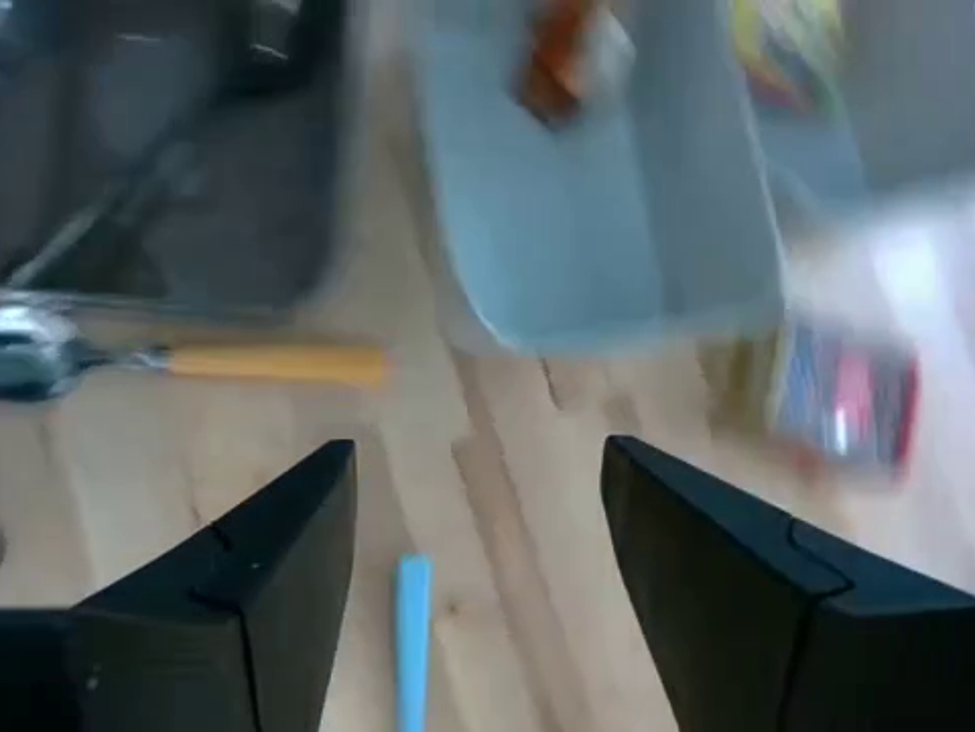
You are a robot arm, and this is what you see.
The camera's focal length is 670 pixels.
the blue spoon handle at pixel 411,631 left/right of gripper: left
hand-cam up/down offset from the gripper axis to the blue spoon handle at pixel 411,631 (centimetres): down 15.9
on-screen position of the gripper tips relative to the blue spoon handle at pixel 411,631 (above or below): above
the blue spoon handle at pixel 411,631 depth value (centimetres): 29.3
